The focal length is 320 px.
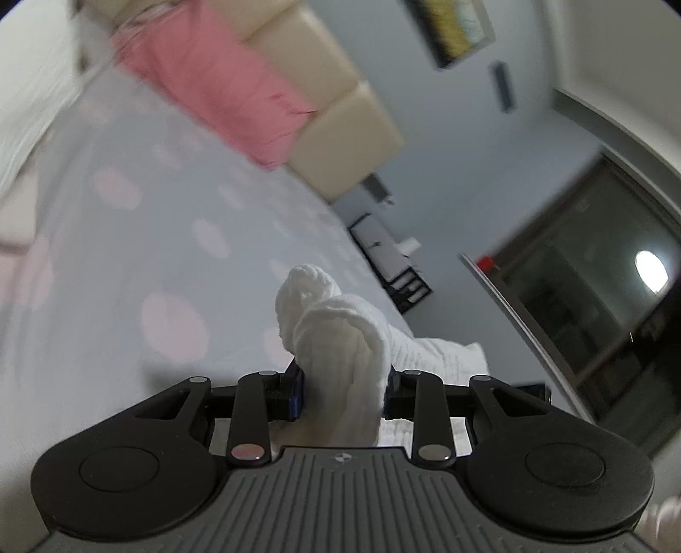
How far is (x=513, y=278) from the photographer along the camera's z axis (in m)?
1.793

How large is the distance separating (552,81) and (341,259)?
2.266 meters

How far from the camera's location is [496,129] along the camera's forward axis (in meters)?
1.816

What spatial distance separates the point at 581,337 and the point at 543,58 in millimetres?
1904

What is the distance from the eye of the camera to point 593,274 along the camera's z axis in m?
1.517

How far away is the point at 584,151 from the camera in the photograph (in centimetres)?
165.9

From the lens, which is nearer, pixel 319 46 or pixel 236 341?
pixel 236 341

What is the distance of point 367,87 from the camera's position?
1.264 metres

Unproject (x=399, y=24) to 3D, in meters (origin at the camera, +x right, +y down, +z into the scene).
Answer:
(0.267, -1.220, 1.101)

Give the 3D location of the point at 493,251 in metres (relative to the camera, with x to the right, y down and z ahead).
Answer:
(0.954, -0.208, 1.848)

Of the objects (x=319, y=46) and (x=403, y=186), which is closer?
(x=319, y=46)

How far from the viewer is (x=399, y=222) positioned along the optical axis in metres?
2.128

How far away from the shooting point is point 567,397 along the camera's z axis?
1299mm

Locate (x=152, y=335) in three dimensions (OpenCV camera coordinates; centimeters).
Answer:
(-16.0, 4.3, 23.0)

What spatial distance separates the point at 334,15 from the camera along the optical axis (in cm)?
98.6

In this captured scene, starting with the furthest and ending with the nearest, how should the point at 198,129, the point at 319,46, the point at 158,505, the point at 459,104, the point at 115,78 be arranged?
1. the point at 459,104
2. the point at 319,46
3. the point at 198,129
4. the point at 115,78
5. the point at 158,505

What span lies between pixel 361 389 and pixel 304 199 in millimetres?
1151

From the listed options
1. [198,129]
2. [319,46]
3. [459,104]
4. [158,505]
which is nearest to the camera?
[158,505]

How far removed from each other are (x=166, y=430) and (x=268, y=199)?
78.7 centimetres

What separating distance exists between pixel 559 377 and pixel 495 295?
62.5 cm

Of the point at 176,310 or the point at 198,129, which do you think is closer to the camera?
the point at 176,310

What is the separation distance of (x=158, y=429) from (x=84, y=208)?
29.5 cm

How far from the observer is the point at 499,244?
183.6cm
